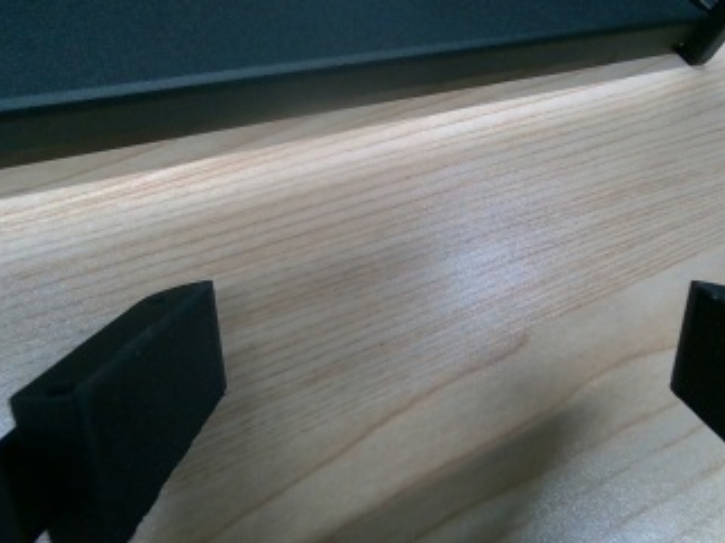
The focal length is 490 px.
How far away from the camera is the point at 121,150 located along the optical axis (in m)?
0.12

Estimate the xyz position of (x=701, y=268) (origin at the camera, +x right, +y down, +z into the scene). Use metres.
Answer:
(0.096, -0.001, 0.132)

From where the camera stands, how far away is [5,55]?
4.33 inches

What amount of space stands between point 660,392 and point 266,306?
0.308 ft

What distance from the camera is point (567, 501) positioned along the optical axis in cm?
9.7

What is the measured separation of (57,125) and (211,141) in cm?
3.3

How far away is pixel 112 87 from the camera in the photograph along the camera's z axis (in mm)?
108

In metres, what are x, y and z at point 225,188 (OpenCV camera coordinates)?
(-0.033, -0.020, 0.121)

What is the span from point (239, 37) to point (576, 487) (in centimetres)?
13.1

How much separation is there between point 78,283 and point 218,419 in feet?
0.14

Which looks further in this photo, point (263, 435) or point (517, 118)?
point (517, 118)

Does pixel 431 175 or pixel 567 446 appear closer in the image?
pixel 567 446

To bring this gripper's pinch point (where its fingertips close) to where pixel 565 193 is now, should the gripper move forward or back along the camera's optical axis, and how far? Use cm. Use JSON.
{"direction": "forward", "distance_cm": 2.6}

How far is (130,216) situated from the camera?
4.48 inches

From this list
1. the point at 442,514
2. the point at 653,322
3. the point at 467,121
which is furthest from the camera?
the point at 467,121

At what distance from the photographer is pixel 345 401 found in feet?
0.33

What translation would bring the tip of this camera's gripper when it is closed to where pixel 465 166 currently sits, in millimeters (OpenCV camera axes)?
(11, -36, 25)

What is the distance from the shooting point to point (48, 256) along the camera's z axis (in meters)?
0.11

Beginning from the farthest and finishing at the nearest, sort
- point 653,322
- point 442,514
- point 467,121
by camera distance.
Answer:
1. point 467,121
2. point 653,322
3. point 442,514

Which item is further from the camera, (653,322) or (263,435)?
(653,322)

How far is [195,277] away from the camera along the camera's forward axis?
110 mm

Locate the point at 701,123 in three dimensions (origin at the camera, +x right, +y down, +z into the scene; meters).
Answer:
(0.119, -0.052, 0.163)

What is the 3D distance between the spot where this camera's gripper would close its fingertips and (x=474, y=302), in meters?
0.01

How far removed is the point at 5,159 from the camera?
0.12m

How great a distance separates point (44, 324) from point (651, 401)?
0.13 m

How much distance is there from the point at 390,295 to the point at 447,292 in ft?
0.05

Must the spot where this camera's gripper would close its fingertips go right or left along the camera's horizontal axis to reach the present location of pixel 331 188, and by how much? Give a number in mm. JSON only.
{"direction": "left", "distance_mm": 26}
